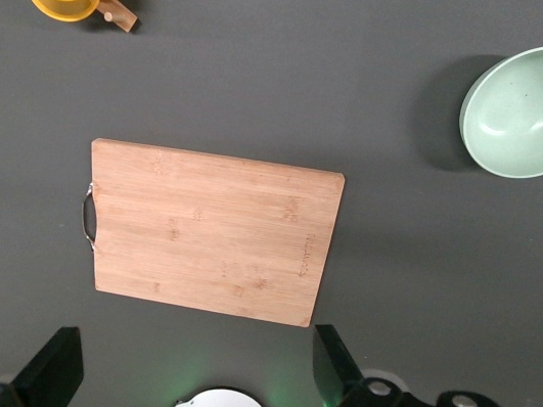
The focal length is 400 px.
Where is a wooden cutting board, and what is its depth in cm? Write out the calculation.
Pixel: (215, 232)
Opposite edges: (95, 215), (327, 251)
Span in the image = sqrt((327 - 95)^2 + (251 - 215)^2) = 235 px
True span ≈ 32.9 cm
Distance from the camera = focal length * true span / span in the image = 400 * 32.9 / 235 = 56.0 cm
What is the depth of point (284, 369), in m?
0.64
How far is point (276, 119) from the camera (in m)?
0.49
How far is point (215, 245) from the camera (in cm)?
55.6
